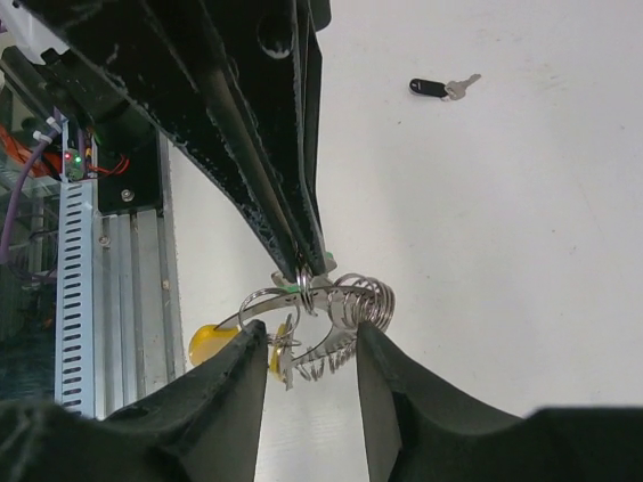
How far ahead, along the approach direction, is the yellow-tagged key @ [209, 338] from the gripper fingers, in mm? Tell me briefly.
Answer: The along-axis distance from the fingertips to the yellow-tagged key @ [209, 338] works out to 14 millimeters.
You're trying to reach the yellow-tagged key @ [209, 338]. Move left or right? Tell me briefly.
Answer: Relative to the end effector, the yellow-tagged key @ [209, 338] falls on the left.
